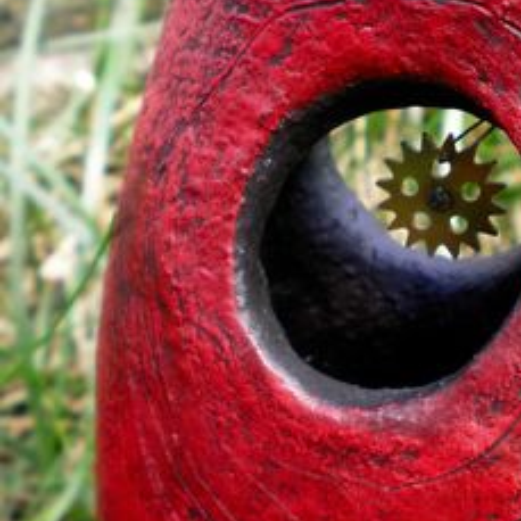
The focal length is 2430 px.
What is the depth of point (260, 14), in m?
0.407
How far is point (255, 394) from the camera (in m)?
0.406
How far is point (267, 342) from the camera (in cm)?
40.9
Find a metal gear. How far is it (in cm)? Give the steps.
Location: (440, 194)
Edge pixels: (385, 160), (497, 233)
Apparent size = sqrt((497 - 385)**2 + (233 - 160)**2) = 134 px
Actual size ~ 2.5 cm
Distance from the camera = focal length * actual size / apparent size = 2430 * 2.5 / 134 = 45.3 cm
